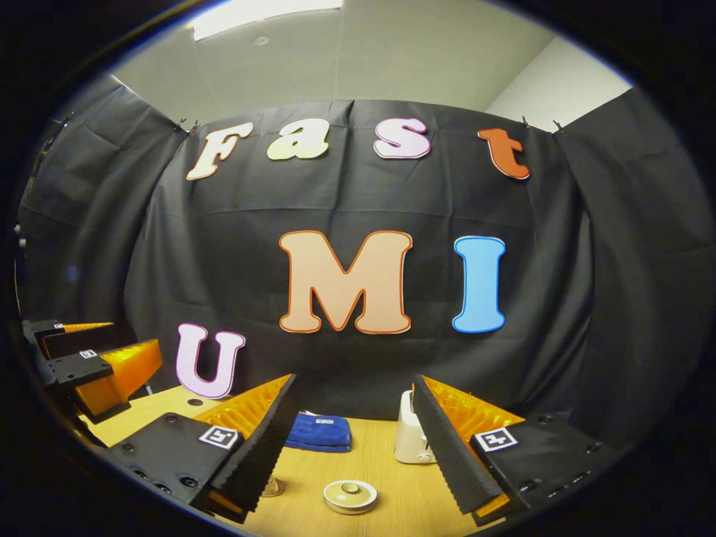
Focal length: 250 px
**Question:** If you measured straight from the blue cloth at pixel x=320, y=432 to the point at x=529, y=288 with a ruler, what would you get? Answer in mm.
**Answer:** 777 mm

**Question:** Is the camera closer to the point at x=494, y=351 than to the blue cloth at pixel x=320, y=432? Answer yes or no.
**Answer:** no

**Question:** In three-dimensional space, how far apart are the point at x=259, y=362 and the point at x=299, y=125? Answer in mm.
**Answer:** 1087 mm

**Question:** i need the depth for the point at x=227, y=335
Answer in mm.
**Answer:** 683 mm

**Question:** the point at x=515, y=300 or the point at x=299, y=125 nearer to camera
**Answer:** the point at x=515, y=300

